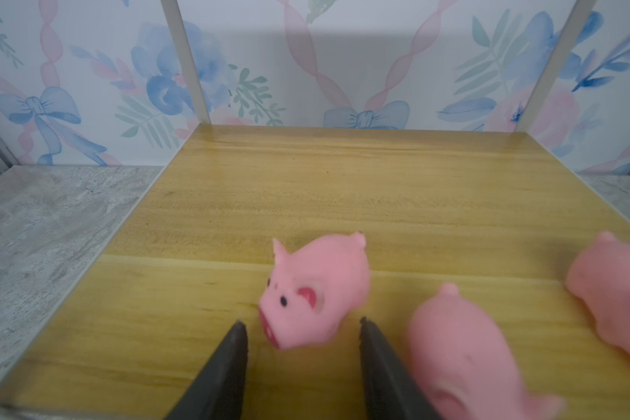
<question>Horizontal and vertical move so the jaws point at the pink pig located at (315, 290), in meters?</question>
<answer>0.006 meters to the right, then 0.016 meters up</answer>
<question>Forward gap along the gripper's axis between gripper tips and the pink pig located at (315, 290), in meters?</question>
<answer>0.005 meters</answer>
